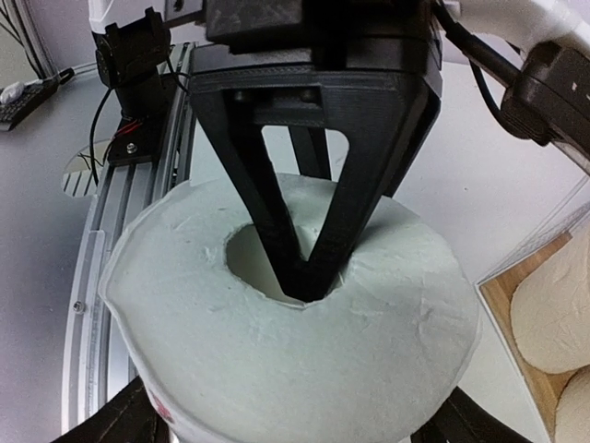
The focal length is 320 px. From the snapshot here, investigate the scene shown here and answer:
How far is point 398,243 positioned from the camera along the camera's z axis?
99mm

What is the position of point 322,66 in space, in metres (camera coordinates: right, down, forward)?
(0.008, -0.035, 0.065)

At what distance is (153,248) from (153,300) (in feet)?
0.069

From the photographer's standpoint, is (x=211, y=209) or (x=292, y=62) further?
(x=211, y=209)

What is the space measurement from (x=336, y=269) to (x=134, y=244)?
0.212 feet

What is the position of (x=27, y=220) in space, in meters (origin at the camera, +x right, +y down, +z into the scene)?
(-0.322, -0.002, 0.299)

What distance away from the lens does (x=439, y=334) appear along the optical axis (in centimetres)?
7.1

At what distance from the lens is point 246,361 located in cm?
6.4

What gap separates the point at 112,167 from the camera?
1.140ft

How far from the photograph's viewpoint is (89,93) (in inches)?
17.59

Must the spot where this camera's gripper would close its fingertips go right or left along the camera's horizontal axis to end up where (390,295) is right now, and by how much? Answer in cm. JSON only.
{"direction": "right", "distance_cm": 2.8}

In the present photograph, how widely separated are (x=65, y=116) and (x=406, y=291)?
1.806 ft

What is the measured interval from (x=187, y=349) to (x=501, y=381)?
29.6 cm

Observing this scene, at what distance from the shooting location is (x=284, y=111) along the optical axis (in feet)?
0.267

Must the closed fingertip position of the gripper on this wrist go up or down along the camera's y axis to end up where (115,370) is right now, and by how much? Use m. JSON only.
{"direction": "down", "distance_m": 0.072}

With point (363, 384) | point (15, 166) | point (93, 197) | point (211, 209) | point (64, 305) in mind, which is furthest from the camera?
point (15, 166)

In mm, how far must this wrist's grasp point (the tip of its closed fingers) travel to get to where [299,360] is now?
36

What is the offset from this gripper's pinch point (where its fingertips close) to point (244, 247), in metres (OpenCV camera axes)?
(-0.014, -0.043, 0.015)

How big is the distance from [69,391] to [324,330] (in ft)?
0.873

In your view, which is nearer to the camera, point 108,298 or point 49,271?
point 108,298

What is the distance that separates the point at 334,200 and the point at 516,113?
61 mm

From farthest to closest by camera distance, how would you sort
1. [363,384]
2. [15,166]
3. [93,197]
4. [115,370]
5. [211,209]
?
[15,166] → [93,197] → [115,370] → [211,209] → [363,384]

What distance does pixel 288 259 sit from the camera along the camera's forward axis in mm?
105

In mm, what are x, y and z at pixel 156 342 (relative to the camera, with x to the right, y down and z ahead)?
(-30, 28, 65)

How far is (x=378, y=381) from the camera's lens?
0.061 metres

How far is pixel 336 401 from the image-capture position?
0.058 meters
